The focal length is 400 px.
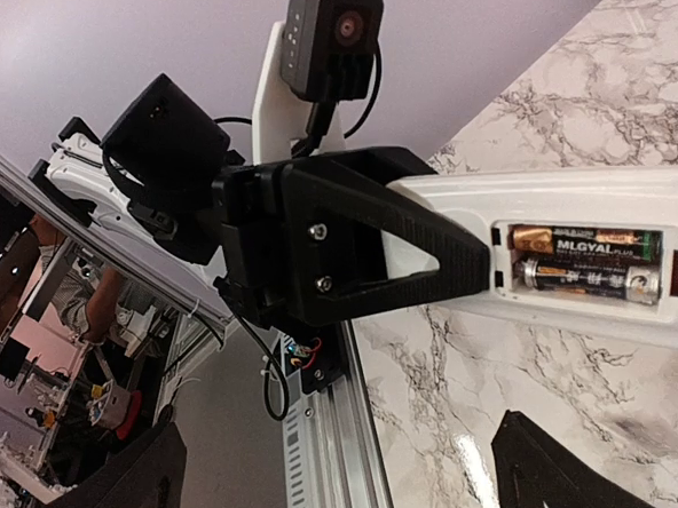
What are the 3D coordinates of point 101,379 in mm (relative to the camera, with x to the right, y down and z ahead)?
(-2152, 1151, 3021)

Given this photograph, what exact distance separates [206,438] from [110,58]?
0.620m

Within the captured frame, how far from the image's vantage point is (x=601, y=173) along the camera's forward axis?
8.5 centimetres

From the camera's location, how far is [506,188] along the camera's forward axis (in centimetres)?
10.6

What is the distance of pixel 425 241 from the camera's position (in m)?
0.122

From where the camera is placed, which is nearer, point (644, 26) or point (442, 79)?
point (644, 26)

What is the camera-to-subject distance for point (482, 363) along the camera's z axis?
0.313 m

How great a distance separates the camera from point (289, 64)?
0.482 ft

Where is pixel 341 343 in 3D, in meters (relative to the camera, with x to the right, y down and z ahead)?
(0.004, 0.107, 0.462)

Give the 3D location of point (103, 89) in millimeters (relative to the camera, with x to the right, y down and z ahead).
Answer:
(-373, -259, 512)

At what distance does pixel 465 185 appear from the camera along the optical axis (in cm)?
11.8

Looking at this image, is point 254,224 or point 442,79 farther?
point 442,79

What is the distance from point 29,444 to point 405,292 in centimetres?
355.4

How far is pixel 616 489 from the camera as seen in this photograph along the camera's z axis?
0.054m

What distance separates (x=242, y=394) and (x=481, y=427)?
1.302 ft

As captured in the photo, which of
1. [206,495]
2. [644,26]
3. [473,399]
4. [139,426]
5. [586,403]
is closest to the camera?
[586,403]

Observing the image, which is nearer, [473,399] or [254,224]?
[254,224]

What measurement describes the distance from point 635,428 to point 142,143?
13.36 inches

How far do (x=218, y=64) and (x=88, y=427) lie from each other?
324.6 cm

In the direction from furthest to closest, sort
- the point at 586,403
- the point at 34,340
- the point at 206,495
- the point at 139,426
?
the point at 34,340 > the point at 139,426 > the point at 206,495 > the point at 586,403

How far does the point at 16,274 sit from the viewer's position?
3.816 meters

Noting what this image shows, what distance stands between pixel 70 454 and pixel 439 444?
3288mm

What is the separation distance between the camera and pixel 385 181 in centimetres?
16.7
